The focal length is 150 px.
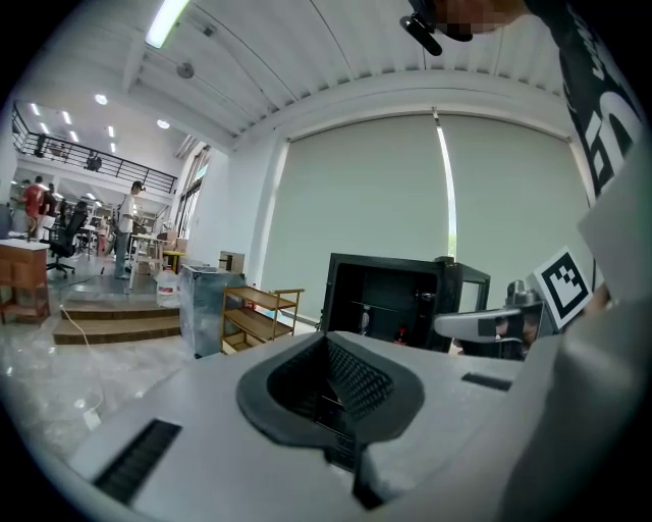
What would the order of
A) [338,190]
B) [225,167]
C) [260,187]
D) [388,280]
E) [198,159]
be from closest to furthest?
[388,280], [338,190], [260,187], [225,167], [198,159]

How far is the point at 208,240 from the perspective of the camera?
2113 millimetres

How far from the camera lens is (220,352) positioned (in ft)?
4.113

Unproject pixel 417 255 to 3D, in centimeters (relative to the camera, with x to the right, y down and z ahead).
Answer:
(68.8, -2.5, 103.8)

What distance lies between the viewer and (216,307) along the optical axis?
1.238 meters

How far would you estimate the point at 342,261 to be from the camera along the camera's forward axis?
0.533 meters

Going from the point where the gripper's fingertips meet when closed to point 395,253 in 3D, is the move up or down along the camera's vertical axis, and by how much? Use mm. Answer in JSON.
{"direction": "up", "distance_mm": 95}

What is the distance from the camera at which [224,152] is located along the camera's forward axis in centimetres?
205.3

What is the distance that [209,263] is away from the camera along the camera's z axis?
6.604ft

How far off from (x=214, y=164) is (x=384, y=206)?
341.1cm

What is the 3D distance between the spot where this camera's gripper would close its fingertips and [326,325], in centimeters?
45.8

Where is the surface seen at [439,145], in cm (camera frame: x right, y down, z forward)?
(101.1, -99.5, 97.7)

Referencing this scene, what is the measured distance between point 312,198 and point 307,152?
0.673 meters

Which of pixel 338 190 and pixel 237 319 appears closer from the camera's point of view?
pixel 237 319

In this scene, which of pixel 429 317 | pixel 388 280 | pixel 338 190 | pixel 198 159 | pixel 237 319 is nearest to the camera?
pixel 429 317

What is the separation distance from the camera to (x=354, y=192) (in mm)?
1309

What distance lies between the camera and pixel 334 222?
4.483ft

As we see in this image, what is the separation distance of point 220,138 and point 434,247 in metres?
3.218

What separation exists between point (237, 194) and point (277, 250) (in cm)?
103.0

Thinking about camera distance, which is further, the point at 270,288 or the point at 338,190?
the point at 270,288

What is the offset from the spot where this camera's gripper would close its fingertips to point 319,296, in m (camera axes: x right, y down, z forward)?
(-0.051, 0.284, 1.252)

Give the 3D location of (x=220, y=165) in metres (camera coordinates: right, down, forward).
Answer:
(-1.943, -1.752, 2.315)

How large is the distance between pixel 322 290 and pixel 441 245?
1027mm

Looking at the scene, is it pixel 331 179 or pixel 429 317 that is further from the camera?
pixel 331 179

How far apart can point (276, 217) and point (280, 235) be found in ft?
0.765

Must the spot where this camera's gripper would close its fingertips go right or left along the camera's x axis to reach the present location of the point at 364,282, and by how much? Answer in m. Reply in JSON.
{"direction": "right", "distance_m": 0.201}

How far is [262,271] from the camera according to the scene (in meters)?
1.700
